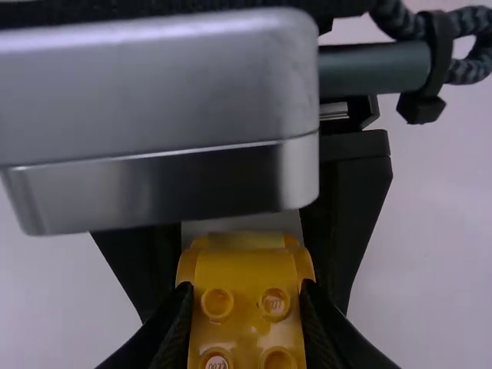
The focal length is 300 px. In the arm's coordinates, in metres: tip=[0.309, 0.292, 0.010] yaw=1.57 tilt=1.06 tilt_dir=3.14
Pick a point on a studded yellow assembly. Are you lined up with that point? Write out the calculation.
Studded yellow assembly: pixel (246, 277)
Going straight down, the gripper lands at: (249, 298)
Error right in the picture ≈ 0.000 m
Error up in the picture ≈ 0.005 m
Picture right, in the arm's axes = (cos(yaw), sin(yaw)) = (cos(1.57), sin(1.57)) = (0.001, 1.000)
Picture up, in the arm's axes = (-sin(yaw), cos(yaw)) = (-1.000, 0.001)
Move = error right × picture right + error up × picture up = 0.000 × (0.001, 1.000) + 0.005 × (-1.000, 0.001) = (-0.005, 0.000) m
Goal = tip + move = (0.309, 0.292) + (-0.005, 0.000) = (0.304, 0.292) m
Length of the move = √((-0.005)² + 0.000²) = 0.005 m
Lined up (within 0.02 m)? 0.005 < 0.02, so yes
